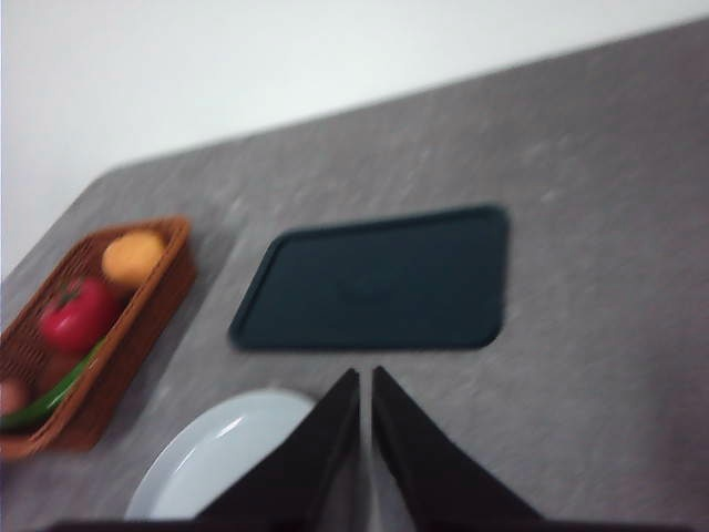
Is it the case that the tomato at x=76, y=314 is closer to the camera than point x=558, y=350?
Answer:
Nope
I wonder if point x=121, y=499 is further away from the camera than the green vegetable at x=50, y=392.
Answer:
Nope
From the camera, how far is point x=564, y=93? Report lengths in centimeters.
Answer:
55.9 centimeters
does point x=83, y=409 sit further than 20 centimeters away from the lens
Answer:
Yep
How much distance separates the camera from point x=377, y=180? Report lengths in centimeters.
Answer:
58.7 centimeters
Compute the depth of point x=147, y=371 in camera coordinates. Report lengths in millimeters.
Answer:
512 millimeters
